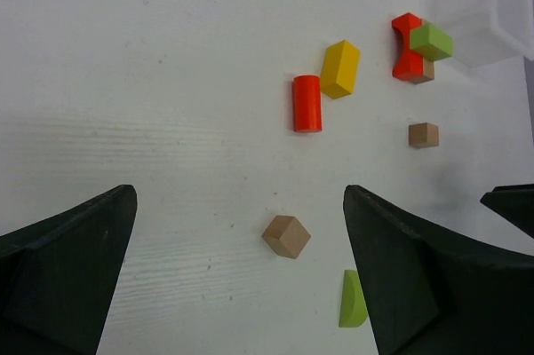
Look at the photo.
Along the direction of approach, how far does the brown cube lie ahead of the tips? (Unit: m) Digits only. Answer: 0.053
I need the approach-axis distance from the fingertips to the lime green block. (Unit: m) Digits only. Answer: 0.278
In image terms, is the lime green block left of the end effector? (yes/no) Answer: no
